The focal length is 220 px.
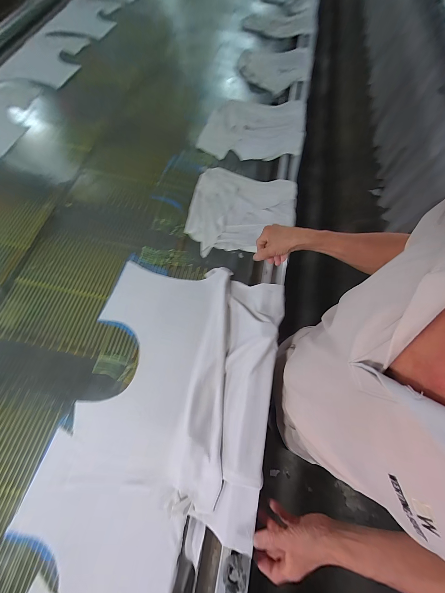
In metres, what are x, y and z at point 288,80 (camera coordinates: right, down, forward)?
(0.298, -0.982, 0.991)

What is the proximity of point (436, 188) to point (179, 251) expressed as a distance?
1.558 meters

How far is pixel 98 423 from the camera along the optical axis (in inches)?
17.34

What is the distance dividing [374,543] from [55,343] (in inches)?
26.79

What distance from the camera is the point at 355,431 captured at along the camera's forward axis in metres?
0.218

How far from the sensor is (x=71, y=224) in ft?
1.908

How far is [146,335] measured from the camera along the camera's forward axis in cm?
51.7

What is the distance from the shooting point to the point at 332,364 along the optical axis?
265mm

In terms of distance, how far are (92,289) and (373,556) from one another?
70.7cm

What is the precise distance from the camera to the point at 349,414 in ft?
0.750

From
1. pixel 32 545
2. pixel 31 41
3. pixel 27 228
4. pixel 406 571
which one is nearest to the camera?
pixel 406 571

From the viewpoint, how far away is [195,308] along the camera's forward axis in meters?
0.543

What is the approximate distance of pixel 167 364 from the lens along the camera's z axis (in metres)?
0.498

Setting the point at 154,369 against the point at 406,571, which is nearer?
the point at 406,571

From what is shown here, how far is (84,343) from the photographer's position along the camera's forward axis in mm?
503

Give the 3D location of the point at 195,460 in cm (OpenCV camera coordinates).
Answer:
(-5.2, 31.7, 42.1)

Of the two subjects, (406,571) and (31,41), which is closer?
(406,571)

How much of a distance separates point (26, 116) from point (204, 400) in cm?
115.7

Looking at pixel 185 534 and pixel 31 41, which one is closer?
pixel 185 534

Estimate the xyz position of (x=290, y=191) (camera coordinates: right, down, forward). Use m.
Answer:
(0.195, -0.303, 0.629)

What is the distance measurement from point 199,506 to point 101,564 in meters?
0.182

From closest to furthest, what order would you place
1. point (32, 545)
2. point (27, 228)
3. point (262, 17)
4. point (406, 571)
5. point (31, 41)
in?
point (406, 571) → point (32, 545) → point (27, 228) → point (31, 41) → point (262, 17)

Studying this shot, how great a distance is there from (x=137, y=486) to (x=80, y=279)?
46.9 centimetres
